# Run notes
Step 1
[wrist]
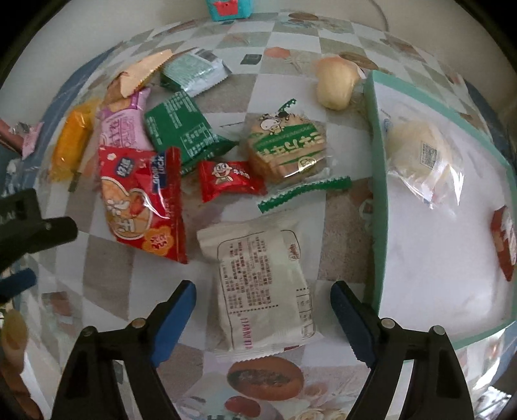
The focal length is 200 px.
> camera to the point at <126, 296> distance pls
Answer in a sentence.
In this image, the depth of the point at <126, 296> is roughly 12.2 cm.
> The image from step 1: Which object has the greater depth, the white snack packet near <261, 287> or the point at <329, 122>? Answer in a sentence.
For the white snack packet near <261, 287> versus the point at <329, 122>, the deeper object is the point at <329, 122>.
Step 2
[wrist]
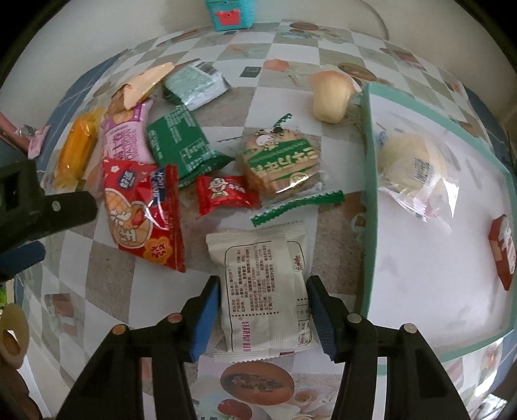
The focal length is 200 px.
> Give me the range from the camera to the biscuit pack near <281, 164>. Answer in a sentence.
The photo places the biscuit pack near <281, 164> at a depth of 12.1 cm.
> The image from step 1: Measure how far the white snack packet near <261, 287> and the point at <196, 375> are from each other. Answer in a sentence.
Taking depth into account, the white snack packet near <261, 287> and the point at <196, 375> are 8.9 cm apart.
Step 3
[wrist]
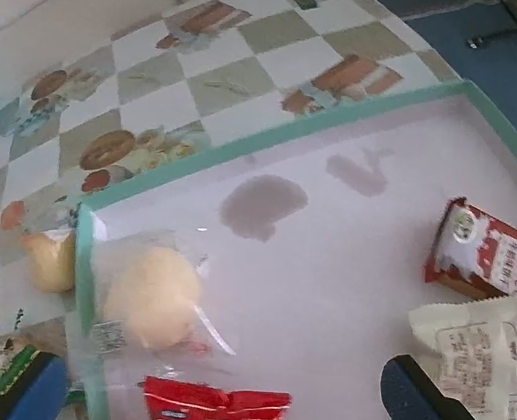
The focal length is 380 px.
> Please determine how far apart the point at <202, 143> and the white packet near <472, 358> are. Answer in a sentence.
The point at <202, 143> and the white packet near <472, 358> sit about 23.0 cm from each other.
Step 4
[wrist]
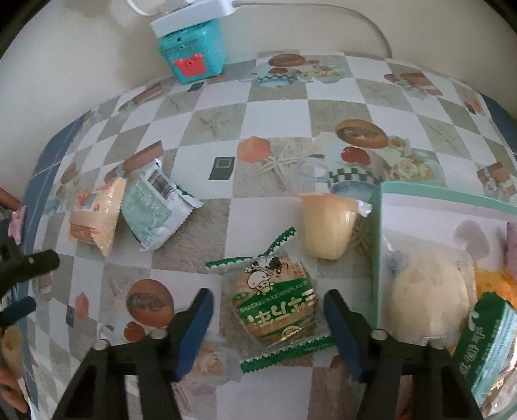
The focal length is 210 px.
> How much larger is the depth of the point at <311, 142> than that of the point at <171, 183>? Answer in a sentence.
The range offset of the point at <311, 142> beyond the point at <171, 183> is 2.5 cm.
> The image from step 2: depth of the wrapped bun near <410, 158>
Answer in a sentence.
The z-distance from the camera to the wrapped bun near <410, 158> is 9.1 cm.
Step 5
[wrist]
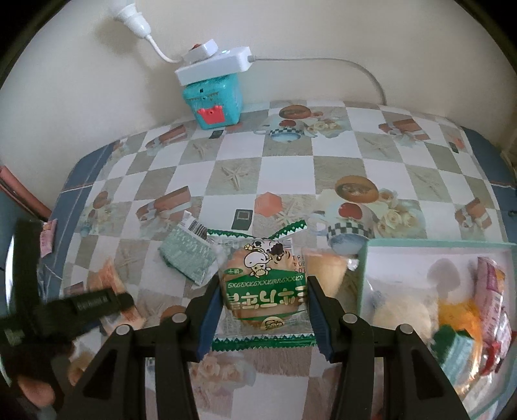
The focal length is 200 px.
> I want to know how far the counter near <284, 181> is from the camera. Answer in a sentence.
The camera is separated from the counter near <284, 181> by 22.8 cm.
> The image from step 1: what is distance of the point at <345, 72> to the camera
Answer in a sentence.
The distance from the camera to the point at <345, 72> is 11.1 cm.
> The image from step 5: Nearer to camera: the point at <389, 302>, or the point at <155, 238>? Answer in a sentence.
Of the point at <389, 302> and the point at <155, 238>, the shallower in depth is the point at <389, 302>.
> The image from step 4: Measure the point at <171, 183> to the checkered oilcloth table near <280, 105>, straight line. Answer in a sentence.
The real-world distance between the point at <171, 183> and the checkered oilcloth table near <280, 105> is approximately 13.9 cm.
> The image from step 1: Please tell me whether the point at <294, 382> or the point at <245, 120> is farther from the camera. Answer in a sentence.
Of the point at <294, 382> and the point at <245, 120>, the one with the larger depth is the point at <245, 120>.
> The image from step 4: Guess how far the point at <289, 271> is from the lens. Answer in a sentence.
Along the camera's viewing axis, the point at <289, 271> is 12.0 cm out.
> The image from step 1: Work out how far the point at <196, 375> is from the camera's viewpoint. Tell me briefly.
The depth at the point at <196, 375> is 10.9 cm.
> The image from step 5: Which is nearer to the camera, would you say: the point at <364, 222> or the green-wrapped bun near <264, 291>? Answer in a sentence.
Between the green-wrapped bun near <264, 291> and the point at <364, 222>, the nearer to the camera turns out to be the green-wrapped bun near <264, 291>.
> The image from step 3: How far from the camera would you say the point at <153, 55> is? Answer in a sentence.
The distance between the lens and the point at <153, 55> is 36.4 cm.
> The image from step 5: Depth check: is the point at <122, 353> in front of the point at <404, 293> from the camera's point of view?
yes
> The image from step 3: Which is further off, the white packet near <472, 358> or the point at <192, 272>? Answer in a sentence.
Between the white packet near <472, 358> and the point at <192, 272>, the object deeper in the scene is the point at <192, 272>.
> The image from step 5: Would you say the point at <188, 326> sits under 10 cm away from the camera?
yes
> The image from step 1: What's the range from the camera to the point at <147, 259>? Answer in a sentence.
The photo places the point at <147, 259> at a depth of 12.7 cm.
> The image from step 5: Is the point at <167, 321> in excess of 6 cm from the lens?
yes
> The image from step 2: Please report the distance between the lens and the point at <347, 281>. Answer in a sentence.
The z-distance from the camera to the point at <347, 281> is 12.4 cm.
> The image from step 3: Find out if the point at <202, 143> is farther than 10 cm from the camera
yes
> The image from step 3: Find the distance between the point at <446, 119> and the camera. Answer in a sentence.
The range from the camera to the point at <446, 119> is 25.6 cm.
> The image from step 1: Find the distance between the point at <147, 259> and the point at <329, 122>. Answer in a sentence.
The real-world distance between the point at <147, 259> and the point at <329, 122> is approximately 17.8 cm.
